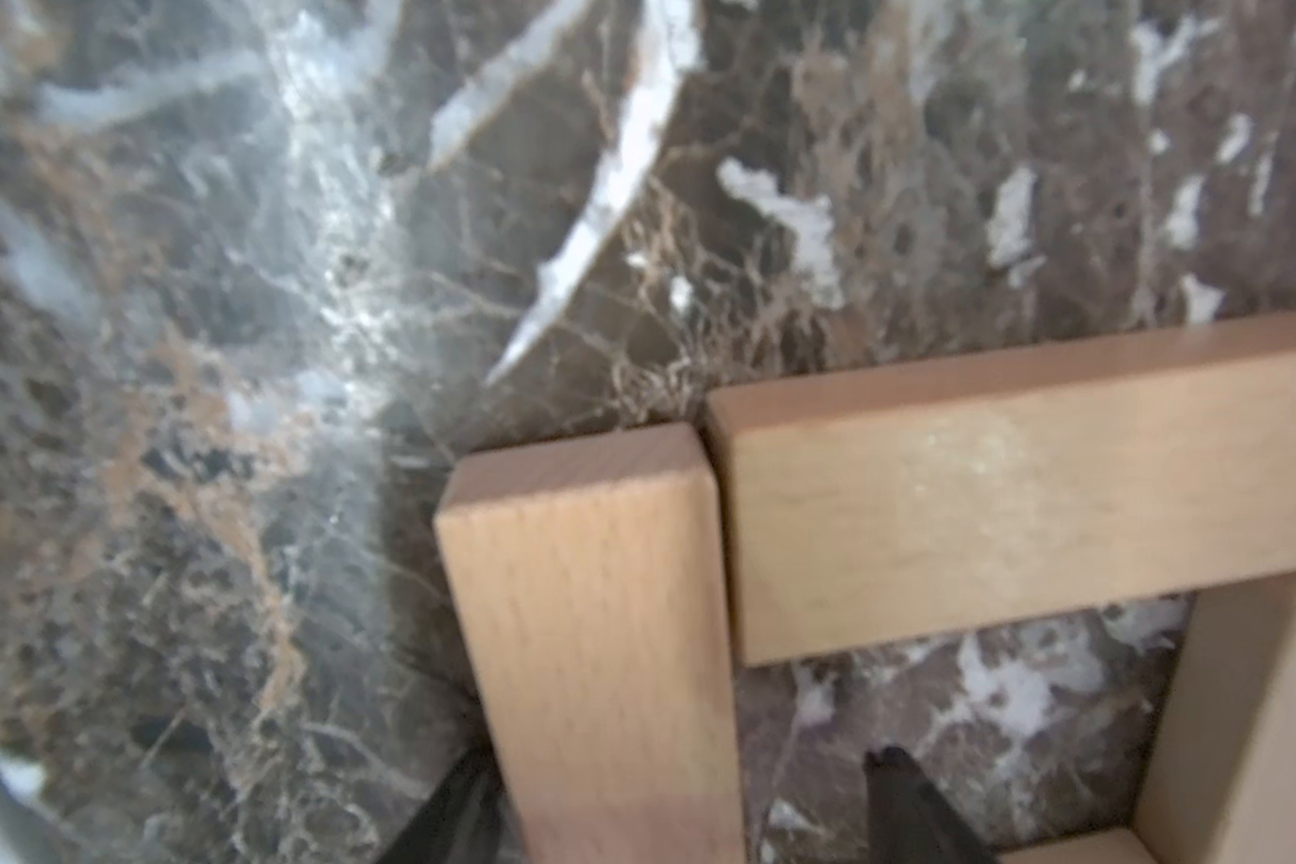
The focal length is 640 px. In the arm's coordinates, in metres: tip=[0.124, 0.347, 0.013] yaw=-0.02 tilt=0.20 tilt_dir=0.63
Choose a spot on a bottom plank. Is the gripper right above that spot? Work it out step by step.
Bottom plank: at (605, 622)
Going straight down, the gripper lands at: (683, 786)
Error right in the image ≈ -0.011 m
Error up in the image ≈ 0.036 m
Image right, in the arm's axes = (cos(yaw), sin(yaw)) = (cos(-0.02), sin(-0.02)) = (1.000, -0.020)
Image up, in the arm's axes = (-sin(yaw), cos(yaw)) = (0.020, 1.000)
Move = error right · image right + error up · image up = -0.011 · (1.000, -0.020) + 0.036 · (0.020, 1.000) = (-0.010, 0.036) m
Goal = tip + move = (0.124, 0.347) + (-0.010, 0.036) = (0.114, 0.383) m
Length of the move = √((-0.010)² + 0.036²) = 0.037 m
Lined up (within 0.02 m)? 0.037 ≥ 0.02, so no
